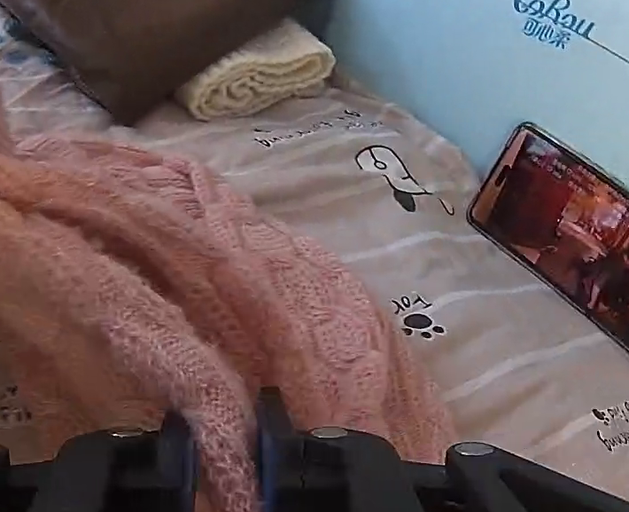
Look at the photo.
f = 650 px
Question: distance from camera to pixel (256,33)?
Answer: 42.4 centimetres.

Question: Pixel (532,46) or pixel (186,277), which one's closer?
Answer: Pixel (186,277).

Question: How long would a straight line from pixel (207,105) to pixel (186,277) be?
Answer: 26.4 centimetres.

Question: Check: pixel (525,35) nearer than 90 centimetres to camera? Write 1 for yes and 0 for no.
Answer: 1

Question: For this image, determine the depth of pixel (104,82).
Answer: 37.3 centimetres.

Question: Depth reading at pixel (207,105)?
Answer: 40.8 centimetres.

Question: At what distance from the camera does pixel (141,256) appear?
Answer: 16.2 centimetres.

